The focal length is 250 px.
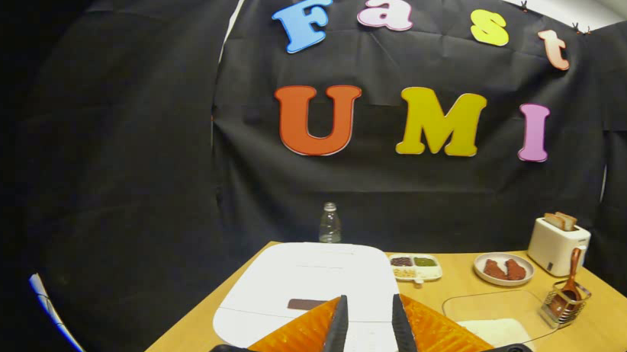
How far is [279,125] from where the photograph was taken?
33.16 inches

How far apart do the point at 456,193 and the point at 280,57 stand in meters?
0.864

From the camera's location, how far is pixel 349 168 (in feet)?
2.689

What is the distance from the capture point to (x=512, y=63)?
0.616 metres

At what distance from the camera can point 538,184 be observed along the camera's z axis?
64.7 cm

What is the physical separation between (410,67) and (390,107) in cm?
18.8

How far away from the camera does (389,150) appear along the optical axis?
78.8cm

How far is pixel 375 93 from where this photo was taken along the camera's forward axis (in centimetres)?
76.5

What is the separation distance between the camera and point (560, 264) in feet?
1.133

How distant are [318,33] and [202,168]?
680mm

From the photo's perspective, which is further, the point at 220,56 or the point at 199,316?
the point at 220,56

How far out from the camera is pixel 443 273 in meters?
0.535

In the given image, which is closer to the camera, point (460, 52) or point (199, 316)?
point (199, 316)

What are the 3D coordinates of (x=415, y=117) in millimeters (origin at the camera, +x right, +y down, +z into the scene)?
(332, -232, 751)

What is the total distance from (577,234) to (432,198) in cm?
52.0

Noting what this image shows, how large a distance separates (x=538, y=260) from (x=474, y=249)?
328 mm

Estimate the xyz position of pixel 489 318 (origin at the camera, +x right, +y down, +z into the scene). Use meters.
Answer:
(0.328, 0.328, 0.308)

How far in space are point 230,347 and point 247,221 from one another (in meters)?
0.872

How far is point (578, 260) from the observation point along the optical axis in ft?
0.771

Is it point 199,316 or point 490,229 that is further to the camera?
point 490,229

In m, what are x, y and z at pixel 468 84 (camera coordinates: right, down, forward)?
(0.520, -0.389, 0.682)
